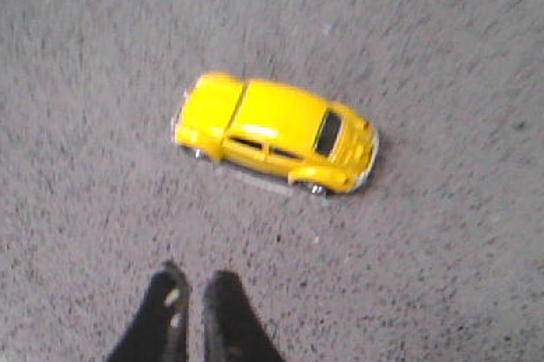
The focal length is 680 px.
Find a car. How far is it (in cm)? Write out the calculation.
Pixel: (267, 127)
Edges: (182, 102), (374, 161)
Apparent size = sqrt((374 - 182)**2 + (161 - 102)**2) = 201 px
Real size ~ 10.9 cm
Distance from the camera = focal length * real size / apparent size = 680 * 10.9 / 201 = 36.9 cm
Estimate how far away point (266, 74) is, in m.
0.408
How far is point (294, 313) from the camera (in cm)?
34.4
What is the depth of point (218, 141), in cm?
36.7
